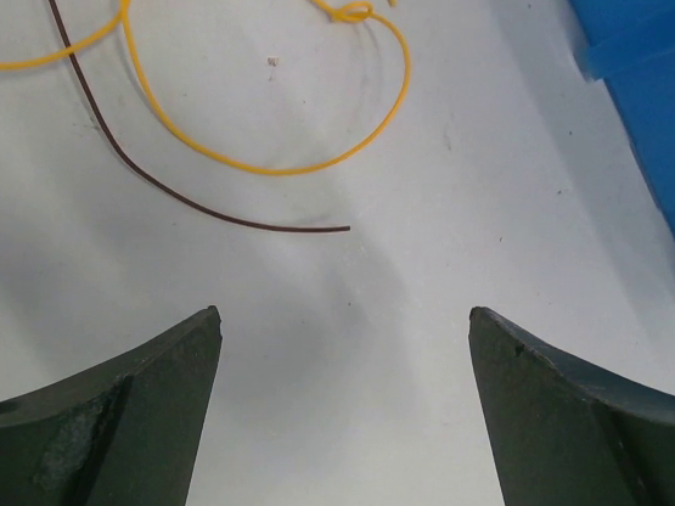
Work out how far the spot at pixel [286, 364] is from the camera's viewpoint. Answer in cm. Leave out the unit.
18.9
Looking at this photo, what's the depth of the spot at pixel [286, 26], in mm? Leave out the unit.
190
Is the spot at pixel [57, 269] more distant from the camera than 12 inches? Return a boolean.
false
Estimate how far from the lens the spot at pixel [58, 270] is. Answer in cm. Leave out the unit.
16.8
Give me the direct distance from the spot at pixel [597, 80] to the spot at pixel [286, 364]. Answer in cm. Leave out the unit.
20.1
